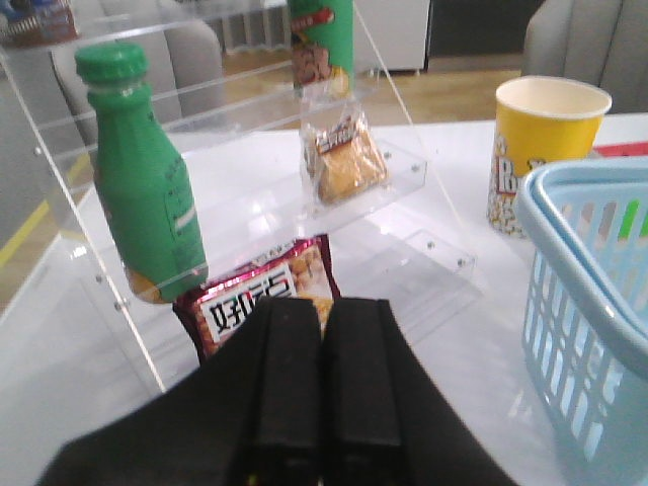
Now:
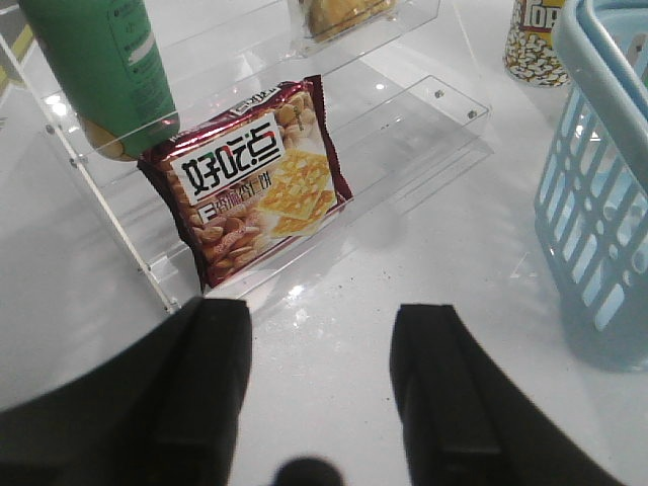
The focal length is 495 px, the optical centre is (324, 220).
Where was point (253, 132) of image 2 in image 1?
[270, 279]
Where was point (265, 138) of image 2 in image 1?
[280, 284]
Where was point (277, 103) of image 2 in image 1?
[291, 256]
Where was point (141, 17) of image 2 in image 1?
[188, 194]
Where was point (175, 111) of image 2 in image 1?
[206, 263]
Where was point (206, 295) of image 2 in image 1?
hidden
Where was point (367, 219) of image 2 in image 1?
hidden
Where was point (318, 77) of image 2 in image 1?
[325, 235]
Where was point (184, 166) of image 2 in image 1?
[211, 309]
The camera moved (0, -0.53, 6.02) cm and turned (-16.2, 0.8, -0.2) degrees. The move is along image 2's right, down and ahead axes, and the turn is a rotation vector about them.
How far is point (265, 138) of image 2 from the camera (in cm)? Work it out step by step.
Match in image 1: (280, 284)
Lens distortion: small
Corrected for the turn = (280, 284) rotated by (16.2, -0.8, 0.2) degrees = (273, 143)
Parallax in x = 273 − 265 = 8 px, too small to triangulate
Depth ≈ 35.3 cm
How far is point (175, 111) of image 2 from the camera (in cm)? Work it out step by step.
Match in image 1: (206, 263)
Lens distortion: small
Corrected for the turn = (206, 263) rotated by (16.2, -0.8, 0.2) degrees = (197, 121)
Parallax in x = 197 − 175 = 22 px
Pixels from centre = 197 − 324 = -127 px
Depth = (focal length × move right − pixels from centre × move ahead) / parallax = (495 × 0 − (-127) × 6.02) / 22 = (0 − (-764.54)) / 22 = 764.54 / 22 = 34.8 cm
